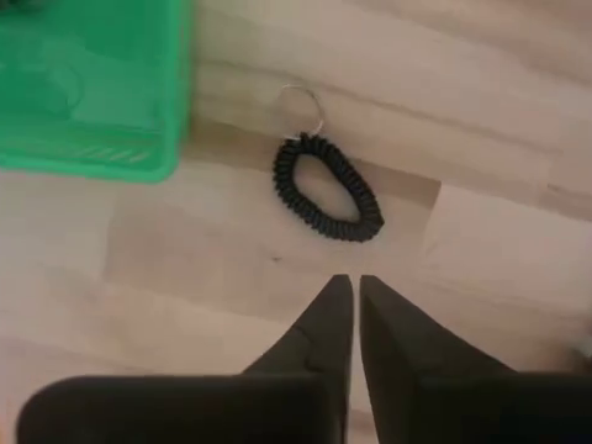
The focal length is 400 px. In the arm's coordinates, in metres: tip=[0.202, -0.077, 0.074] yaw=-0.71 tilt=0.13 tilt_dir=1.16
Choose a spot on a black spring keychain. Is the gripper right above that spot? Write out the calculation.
Black spring keychain: at (327, 186)
Going straight down, the gripper lands at: (347, 221)
Offset right in the image ≈ -0.011 m
Offset up in the image ≈ 0.016 m
Image right, in the arm's axes = (cos(yaw), sin(yaw)) = (cos(-0.71), sin(-0.71)) = (0.758, -0.652)
Image up, in the arm's axes = (-sin(yaw), cos(yaw)) = (0.652, 0.758)
Move = offset right × image right + offset up × image up = -0.011 × (0.758, -0.652) + 0.016 × (0.652, 0.758) = (0.002, 0.019) m
New position = tip + move = (0.202, -0.077) + (0.002, 0.019) = (0.204, -0.058) m
Distance to move = √(0.002² + 0.019²) = 0.019 m
Lined up (within 0.02 m)? 0.019 < 0.02, so yes
